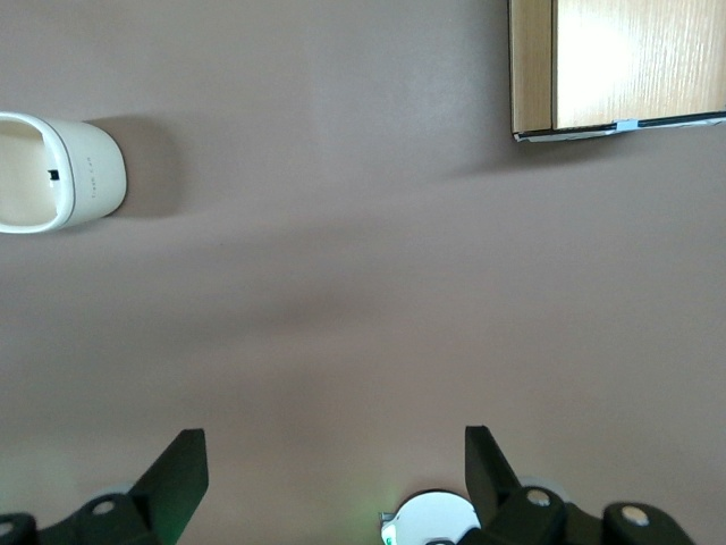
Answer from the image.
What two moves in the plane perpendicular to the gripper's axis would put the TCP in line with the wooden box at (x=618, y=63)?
right 9.6 inches / up 8.5 inches

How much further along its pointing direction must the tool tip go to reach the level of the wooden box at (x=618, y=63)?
11.2 inches

